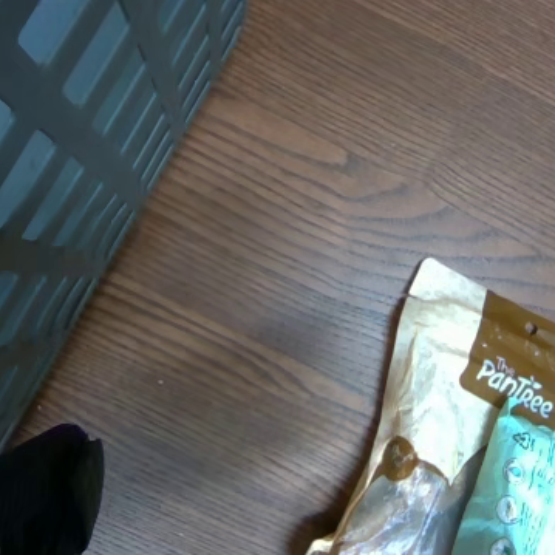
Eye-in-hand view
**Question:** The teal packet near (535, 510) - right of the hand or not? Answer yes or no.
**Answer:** yes

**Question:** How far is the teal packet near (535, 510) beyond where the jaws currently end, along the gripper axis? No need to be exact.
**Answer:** The teal packet near (535, 510): 10 centimeters.

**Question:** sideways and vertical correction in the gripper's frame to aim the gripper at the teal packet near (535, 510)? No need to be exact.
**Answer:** The gripper should go 10 centimeters to the right and 14 centimeters down.

